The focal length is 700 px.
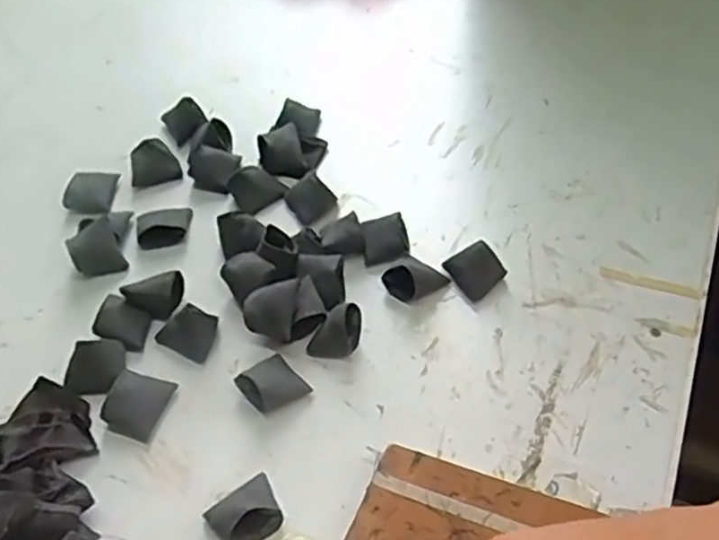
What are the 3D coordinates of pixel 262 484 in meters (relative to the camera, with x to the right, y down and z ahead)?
(-0.062, 0.139, 0.447)

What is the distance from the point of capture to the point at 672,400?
1.490 ft

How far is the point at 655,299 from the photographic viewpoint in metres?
0.51

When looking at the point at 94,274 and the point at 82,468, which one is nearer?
the point at 82,468

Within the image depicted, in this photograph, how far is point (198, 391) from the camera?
505 mm

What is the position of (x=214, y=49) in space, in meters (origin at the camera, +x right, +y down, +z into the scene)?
(-0.146, -0.225, 0.775)

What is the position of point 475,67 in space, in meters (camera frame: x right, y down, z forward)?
(0.120, -0.203, 0.723)

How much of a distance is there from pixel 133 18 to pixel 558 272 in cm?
55.3

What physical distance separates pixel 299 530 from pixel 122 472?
0.422 ft

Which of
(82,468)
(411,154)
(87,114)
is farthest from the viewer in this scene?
(87,114)

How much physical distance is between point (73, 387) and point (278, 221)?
20.7cm

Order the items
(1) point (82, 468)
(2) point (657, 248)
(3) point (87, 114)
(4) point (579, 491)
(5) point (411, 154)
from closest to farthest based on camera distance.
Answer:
(4) point (579, 491)
(1) point (82, 468)
(2) point (657, 248)
(5) point (411, 154)
(3) point (87, 114)

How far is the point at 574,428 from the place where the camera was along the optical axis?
451 mm

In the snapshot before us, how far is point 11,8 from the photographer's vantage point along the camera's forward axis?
33.98 inches

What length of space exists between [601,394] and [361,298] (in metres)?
0.19

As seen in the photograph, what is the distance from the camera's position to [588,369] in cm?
47.9

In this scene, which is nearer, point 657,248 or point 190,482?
point 190,482

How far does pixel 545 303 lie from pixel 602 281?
5.0 cm

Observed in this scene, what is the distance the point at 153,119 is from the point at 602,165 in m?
0.42

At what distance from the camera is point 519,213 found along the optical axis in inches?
22.85

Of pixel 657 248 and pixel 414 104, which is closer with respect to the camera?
pixel 657 248

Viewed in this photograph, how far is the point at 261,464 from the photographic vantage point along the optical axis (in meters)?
0.46

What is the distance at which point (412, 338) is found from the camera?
513mm
